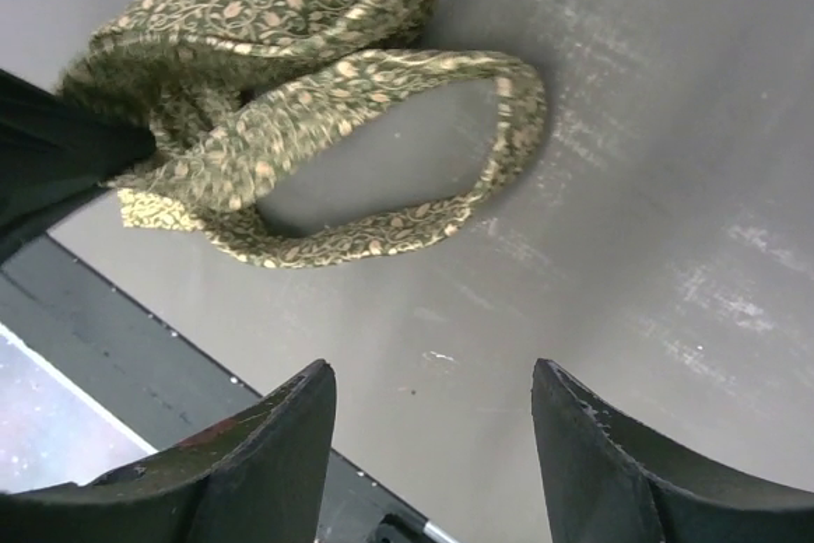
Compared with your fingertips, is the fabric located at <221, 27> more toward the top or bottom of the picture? top
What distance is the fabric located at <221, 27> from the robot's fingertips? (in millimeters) 151 mm
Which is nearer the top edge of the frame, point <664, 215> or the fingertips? point <664, 215>
